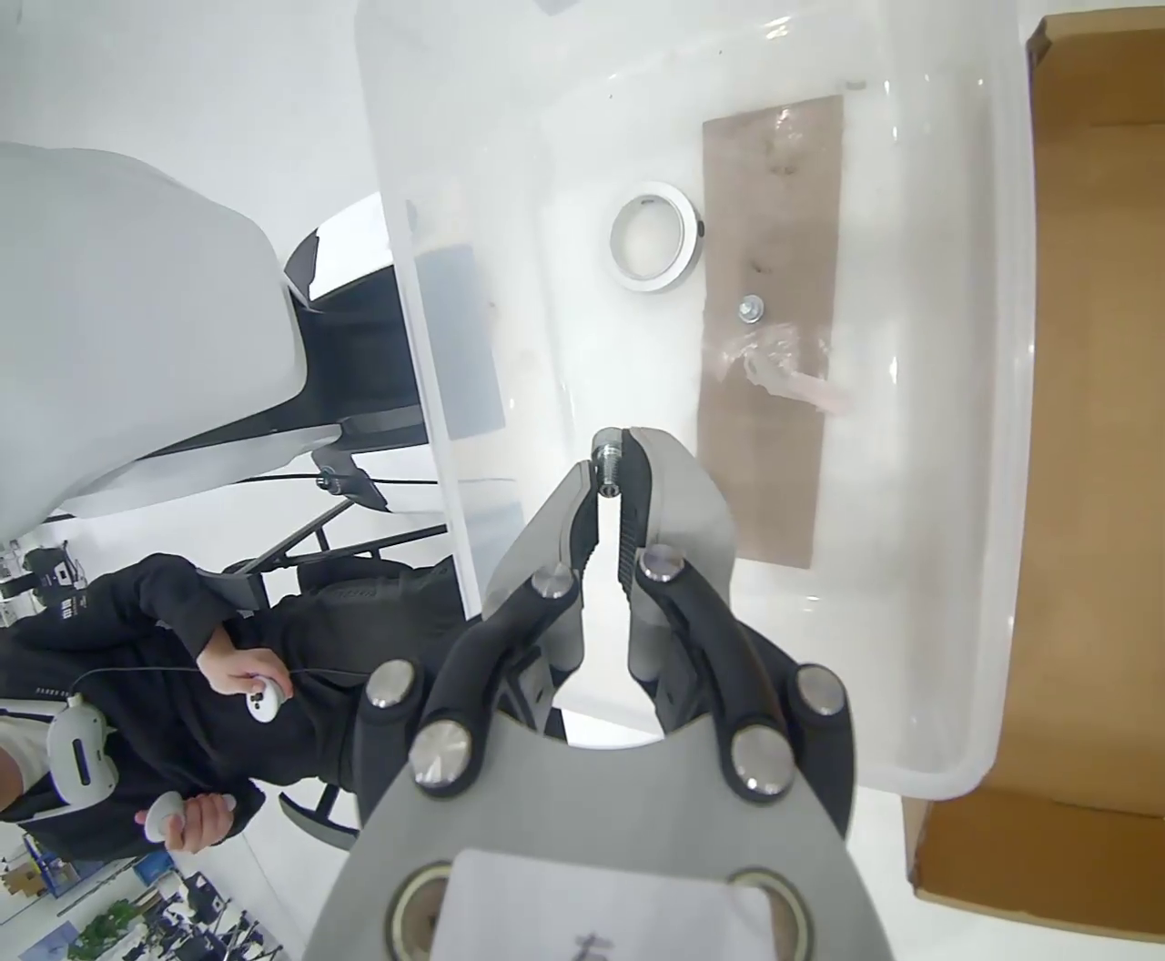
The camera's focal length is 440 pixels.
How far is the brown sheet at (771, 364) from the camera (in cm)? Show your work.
Real size: about 21.7 cm
Edges: (767, 563), (777, 108)
Size in the image = sqrt((777 - 767)^2 + (563 - 108)^2) = 455 px
Depth = focal length * real size / size in the image = 440 * 21.7 / 455 = 21.0 cm
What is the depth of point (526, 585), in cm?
8.6
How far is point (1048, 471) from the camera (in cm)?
17.1
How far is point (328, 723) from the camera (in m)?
0.821
